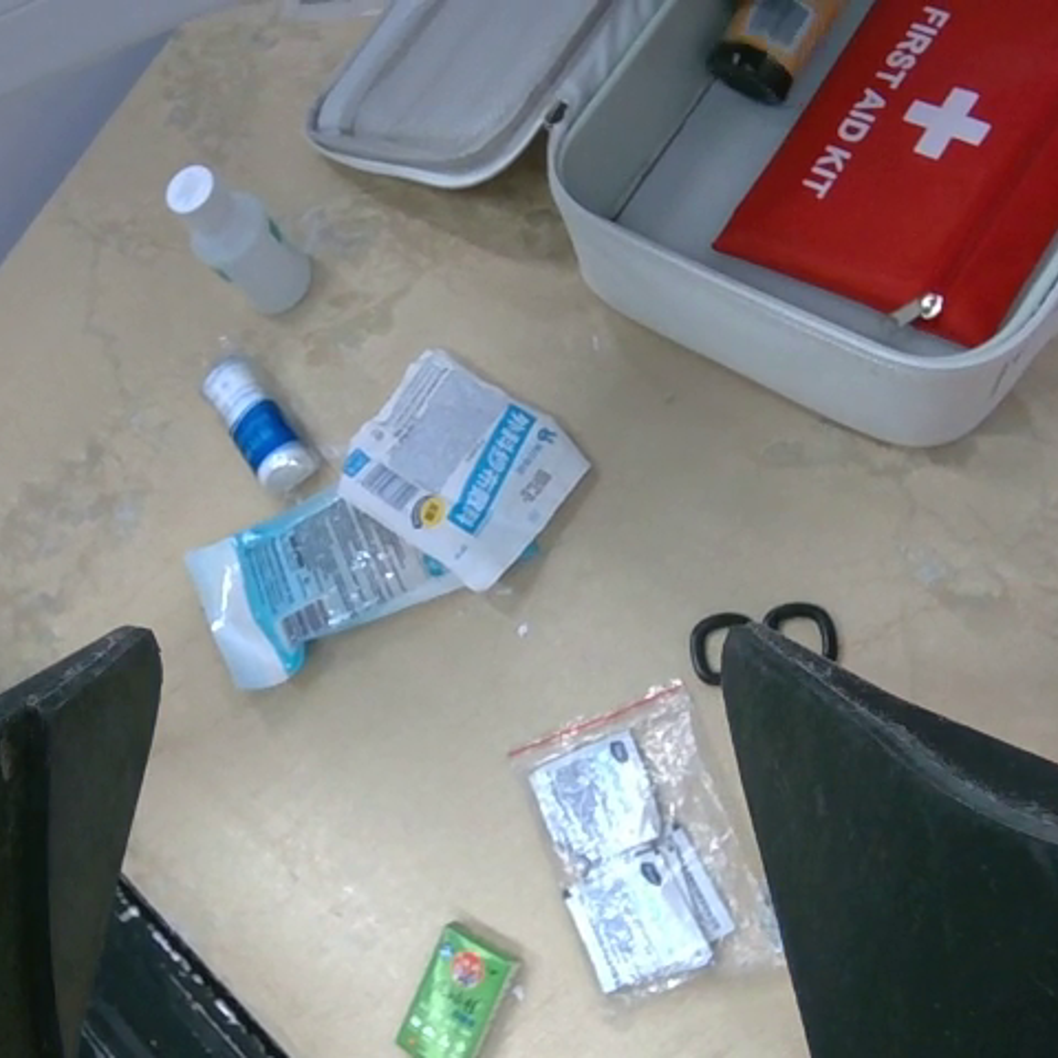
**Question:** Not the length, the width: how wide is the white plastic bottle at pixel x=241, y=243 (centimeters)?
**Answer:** 4.4 cm

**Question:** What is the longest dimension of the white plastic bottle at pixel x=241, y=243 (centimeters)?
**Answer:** 10.0 cm

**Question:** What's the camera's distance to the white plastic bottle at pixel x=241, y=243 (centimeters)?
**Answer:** 52.0 cm

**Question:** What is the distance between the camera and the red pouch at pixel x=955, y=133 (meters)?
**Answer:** 0.437 m

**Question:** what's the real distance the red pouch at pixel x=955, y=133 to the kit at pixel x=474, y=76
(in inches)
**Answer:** 9.1 in

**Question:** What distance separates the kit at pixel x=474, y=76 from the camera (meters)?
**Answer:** 0.489 m

